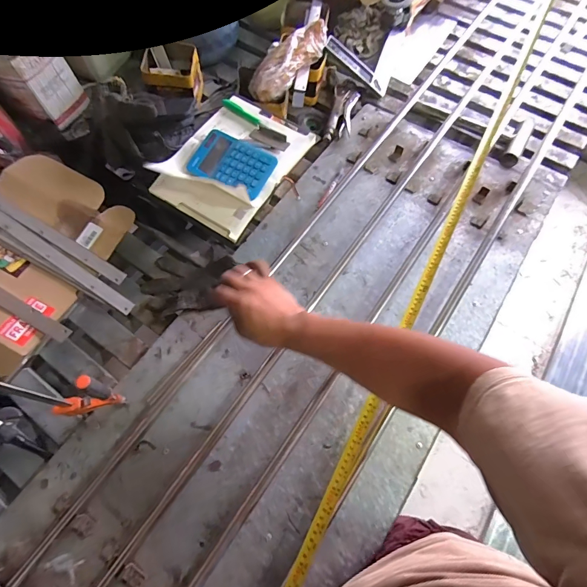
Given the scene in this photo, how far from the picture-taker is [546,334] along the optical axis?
1560 millimetres

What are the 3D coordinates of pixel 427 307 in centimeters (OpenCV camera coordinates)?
(24.8, 2.6, 65.7)

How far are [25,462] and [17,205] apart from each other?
443 mm

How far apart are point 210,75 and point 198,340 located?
0.720 m

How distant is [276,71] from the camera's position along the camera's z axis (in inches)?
29.45

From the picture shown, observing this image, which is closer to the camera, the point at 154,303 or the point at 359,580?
the point at 359,580

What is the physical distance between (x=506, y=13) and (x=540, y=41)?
14.7 centimetres

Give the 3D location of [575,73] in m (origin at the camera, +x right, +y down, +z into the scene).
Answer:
(0.704, -0.550, 0.888)

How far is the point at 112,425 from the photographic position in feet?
1.882

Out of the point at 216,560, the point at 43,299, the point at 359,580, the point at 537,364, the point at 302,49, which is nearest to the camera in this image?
the point at 359,580

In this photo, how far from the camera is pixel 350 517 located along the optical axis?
0.525m

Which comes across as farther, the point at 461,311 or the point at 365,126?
the point at 365,126

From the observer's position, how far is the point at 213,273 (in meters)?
0.671

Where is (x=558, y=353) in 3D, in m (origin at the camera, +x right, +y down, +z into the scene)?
(1.121, 0.255, 1.504)

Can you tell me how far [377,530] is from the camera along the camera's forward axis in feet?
1.692

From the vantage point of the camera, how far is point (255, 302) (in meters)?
0.489

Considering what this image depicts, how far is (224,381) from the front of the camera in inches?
23.69

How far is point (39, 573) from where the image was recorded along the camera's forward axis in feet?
1.638

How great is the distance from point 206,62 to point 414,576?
1.144 meters

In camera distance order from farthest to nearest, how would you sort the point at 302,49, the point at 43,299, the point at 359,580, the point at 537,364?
the point at 537,364 > the point at 302,49 > the point at 43,299 > the point at 359,580

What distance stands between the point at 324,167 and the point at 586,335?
1.451 meters

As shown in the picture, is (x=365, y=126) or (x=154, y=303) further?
(x=365, y=126)

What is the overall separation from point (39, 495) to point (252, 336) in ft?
1.320
